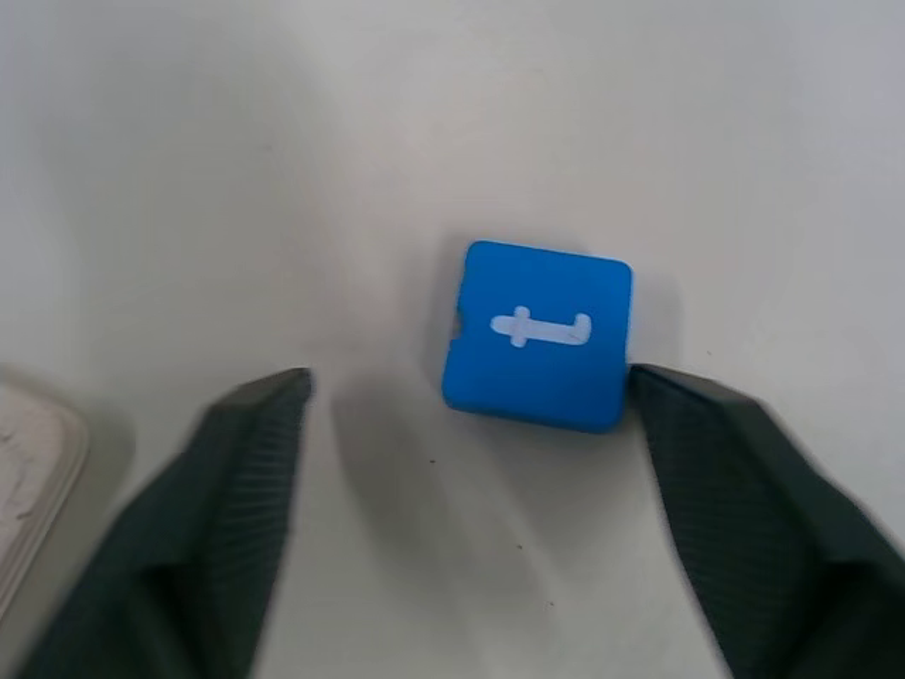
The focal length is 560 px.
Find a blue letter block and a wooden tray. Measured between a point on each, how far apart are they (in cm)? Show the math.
Blue letter block: at (538, 335), depth: about 10.1 cm
Wooden tray: at (28, 459), depth: about 10.3 cm
Offset in the image plane: about 9.7 cm
Depth offset = 10.3 - 10.1 = 0.2 cm
Straight-line distance = sqrt(offset in the image plane^2 + depth offset^2) = sqrt(9.7^2 + 0.2^2) = 9.7 cm
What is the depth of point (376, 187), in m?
0.123
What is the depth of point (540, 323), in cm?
10.1
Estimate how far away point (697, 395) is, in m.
0.078
